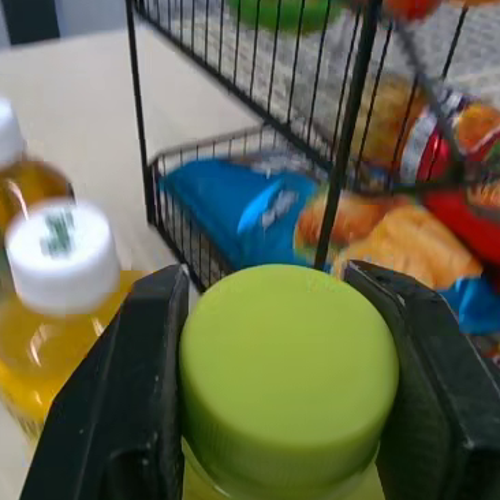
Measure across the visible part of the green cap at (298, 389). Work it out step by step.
Actual size ≈ 2.8 cm
Opposite edges: (182, 389), (396, 389)
Apparent size = 396 - 182 = 214 px
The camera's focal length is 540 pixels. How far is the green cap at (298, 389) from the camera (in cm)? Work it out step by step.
Depth = focal length · actual size / apparent size = 540 · 2.8 / 214 = 7.1 cm
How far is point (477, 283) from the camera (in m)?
0.26
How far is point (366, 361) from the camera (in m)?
0.07
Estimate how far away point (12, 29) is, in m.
0.74
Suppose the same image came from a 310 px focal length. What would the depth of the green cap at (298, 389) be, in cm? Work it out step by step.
Depth = focal length · actual size / apparent size = 310 · 2.8 / 214 = 4.1 cm
